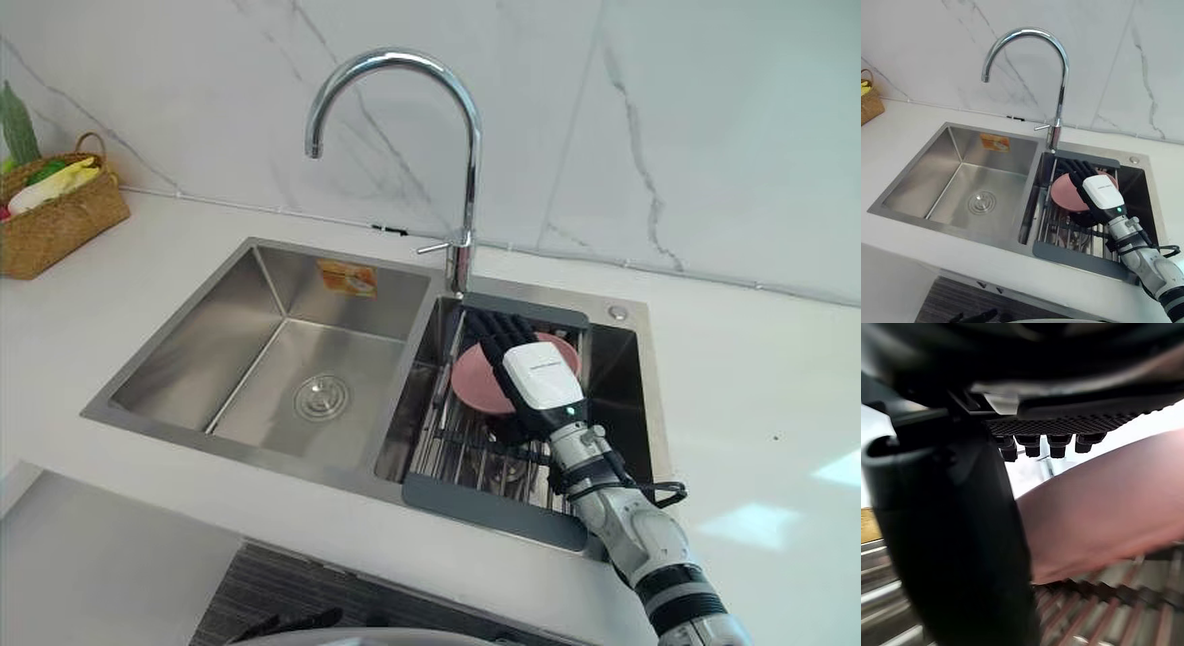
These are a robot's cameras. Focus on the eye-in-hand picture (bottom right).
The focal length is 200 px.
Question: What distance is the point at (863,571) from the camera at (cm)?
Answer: 49.1

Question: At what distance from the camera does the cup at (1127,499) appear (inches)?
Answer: 3.0

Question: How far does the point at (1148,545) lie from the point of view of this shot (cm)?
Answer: 8.0

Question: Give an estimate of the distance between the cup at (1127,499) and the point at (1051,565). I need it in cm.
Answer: 4.4

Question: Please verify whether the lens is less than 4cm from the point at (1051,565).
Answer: No.

